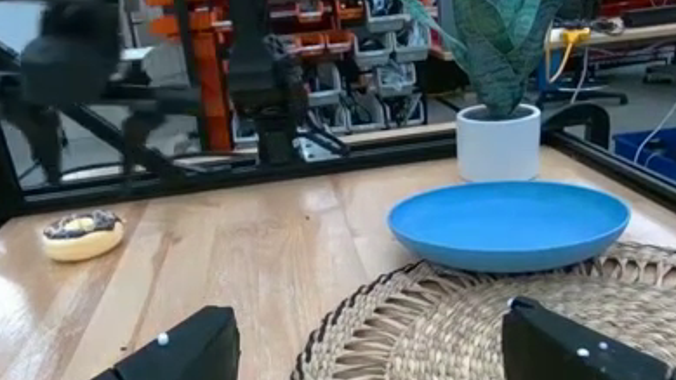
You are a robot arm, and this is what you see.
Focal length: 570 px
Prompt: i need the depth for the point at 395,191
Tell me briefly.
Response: The point at 395,191 lies at roughly 67.3 centimetres from the camera.

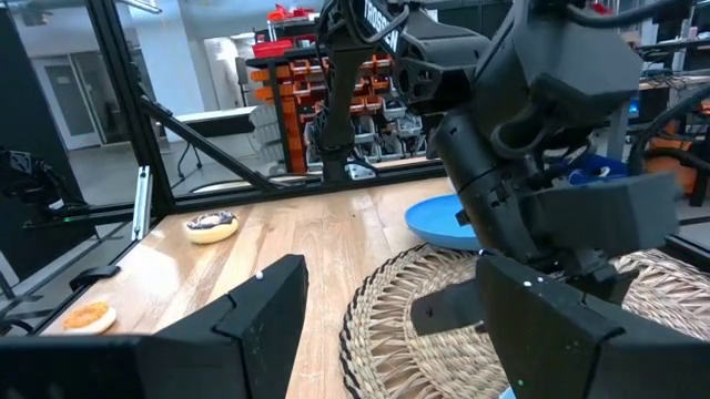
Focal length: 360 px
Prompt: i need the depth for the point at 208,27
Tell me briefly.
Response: The point at 208,27 lies at roughly 458.2 centimetres from the camera.

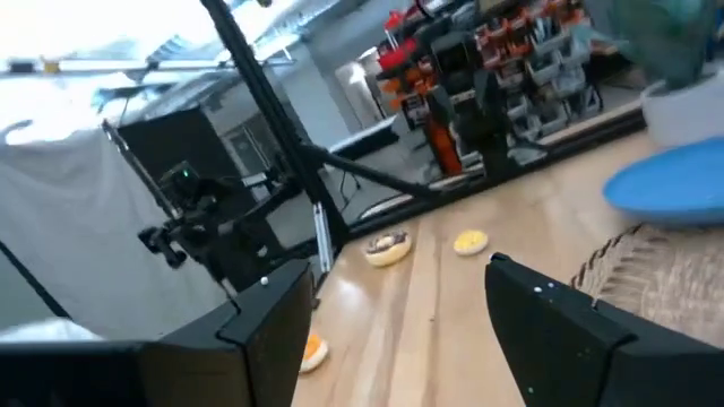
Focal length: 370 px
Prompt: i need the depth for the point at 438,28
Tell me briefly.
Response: The point at 438,28 lies at roughly 56.1 centimetres from the camera.

